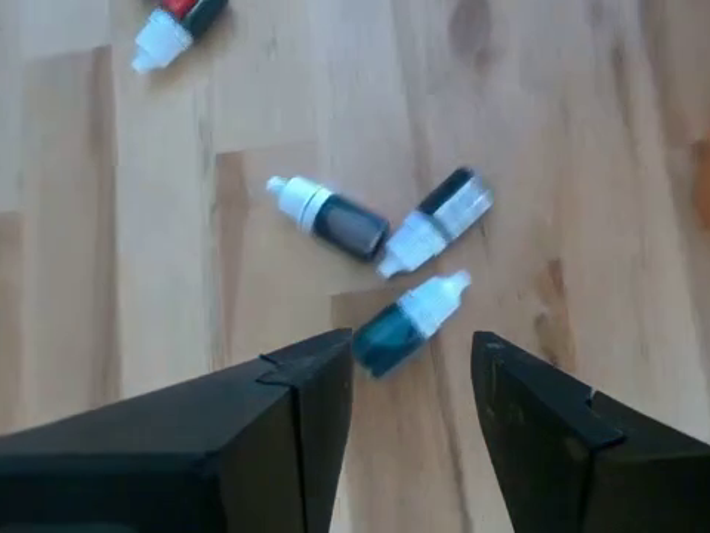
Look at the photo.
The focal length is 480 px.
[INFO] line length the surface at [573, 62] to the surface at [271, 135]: 122 mm.
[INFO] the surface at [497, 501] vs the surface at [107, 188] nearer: The surface at [497, 501].
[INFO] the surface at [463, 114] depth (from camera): 185 mm.
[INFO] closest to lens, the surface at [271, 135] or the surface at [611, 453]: The surface at [611, 453].
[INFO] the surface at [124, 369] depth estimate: 191 mm.
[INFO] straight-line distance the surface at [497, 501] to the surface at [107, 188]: 195 mm.
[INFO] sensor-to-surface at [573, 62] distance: 181 mm.
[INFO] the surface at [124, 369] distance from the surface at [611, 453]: 183 mm.
